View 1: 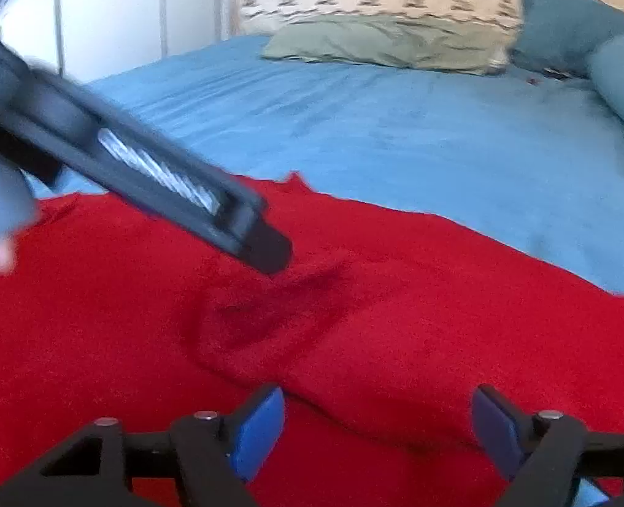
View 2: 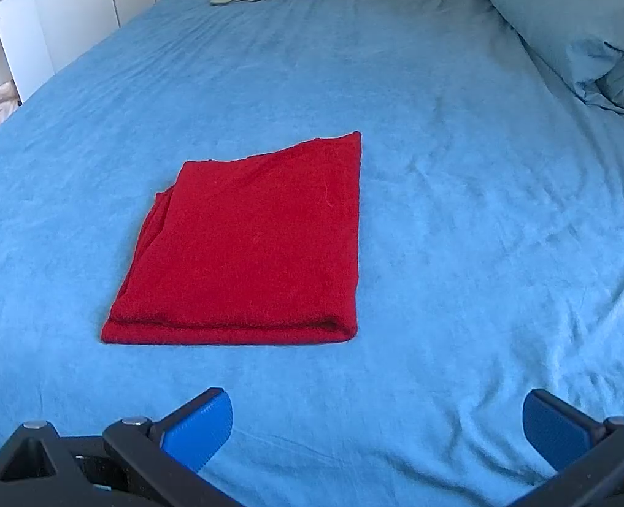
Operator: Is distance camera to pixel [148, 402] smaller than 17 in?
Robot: Yes.
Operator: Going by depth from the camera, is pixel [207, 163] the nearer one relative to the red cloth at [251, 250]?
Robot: No.
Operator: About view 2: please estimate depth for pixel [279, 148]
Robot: Maybe 23.2 in.
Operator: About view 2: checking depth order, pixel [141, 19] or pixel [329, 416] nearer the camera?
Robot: It looks like pixel [329, 416] is nearer.
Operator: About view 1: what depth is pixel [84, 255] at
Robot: Its depth is about 11.0 in.
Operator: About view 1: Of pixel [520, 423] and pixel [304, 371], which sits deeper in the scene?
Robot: Pixel [304, 371] is the farther one.
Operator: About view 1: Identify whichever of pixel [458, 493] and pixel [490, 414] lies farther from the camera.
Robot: Farther: pixel [458, 493]
